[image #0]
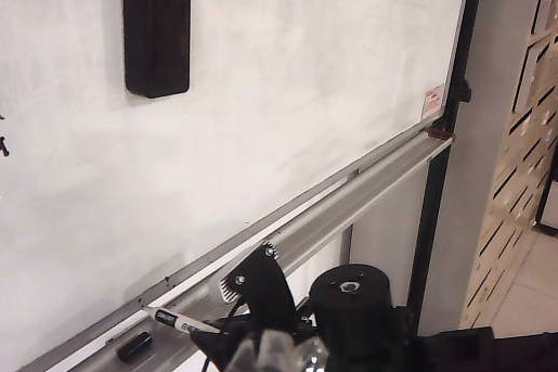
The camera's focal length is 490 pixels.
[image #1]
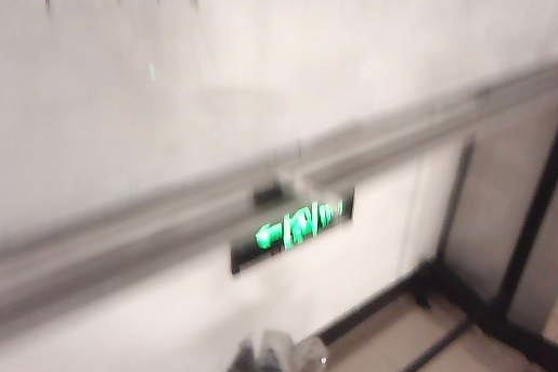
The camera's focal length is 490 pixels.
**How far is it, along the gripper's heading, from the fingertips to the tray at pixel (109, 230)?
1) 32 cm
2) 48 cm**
1

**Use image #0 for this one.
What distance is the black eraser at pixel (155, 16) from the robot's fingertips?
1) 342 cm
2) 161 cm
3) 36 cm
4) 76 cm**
3

